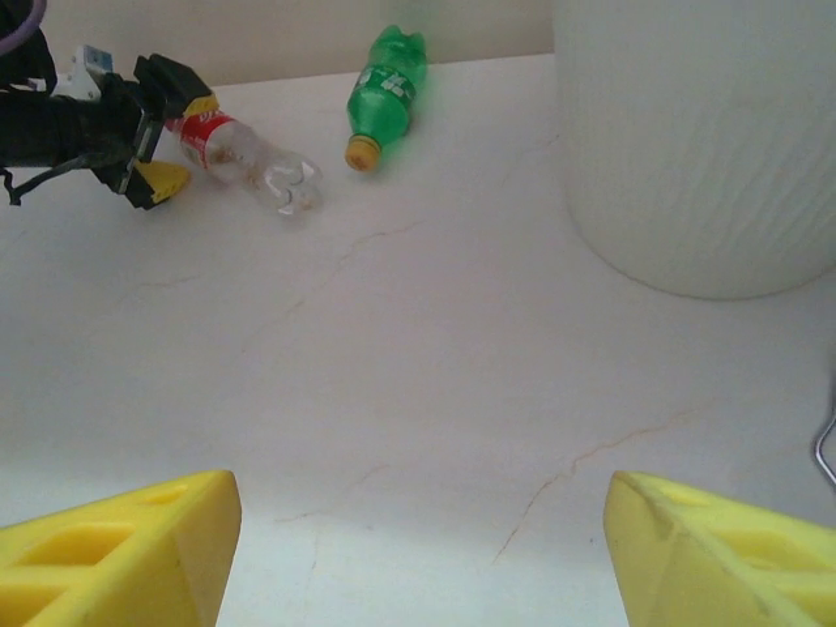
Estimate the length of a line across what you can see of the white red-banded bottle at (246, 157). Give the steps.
Physical span: about 5.8 cm
Edges: (232, 183), (258, 136)
Span in pixels = sqrt((258 - 232)^2 + (183 - 136)^2) = 54 px
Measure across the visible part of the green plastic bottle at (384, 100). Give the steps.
Physical span: about 5.7 cm
Edges: (352, 89), (409, 109)
Span in pixels = sqrt((409 - 352)^2 + (109 - 89)^2) = 60 px
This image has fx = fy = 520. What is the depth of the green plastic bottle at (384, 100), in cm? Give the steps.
Distance from the camera = focal length * physical span / span in pixels = 520 * 5.7 / 60 = 49.4 cm
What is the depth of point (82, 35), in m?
0.63
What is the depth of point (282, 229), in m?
0.50
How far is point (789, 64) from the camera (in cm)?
19.6
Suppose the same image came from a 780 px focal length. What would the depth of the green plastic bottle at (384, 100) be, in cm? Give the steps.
Distance from the camera = focal length * physical span / span in pixels = 780 * 5.7 / 60 = 74.1 cm
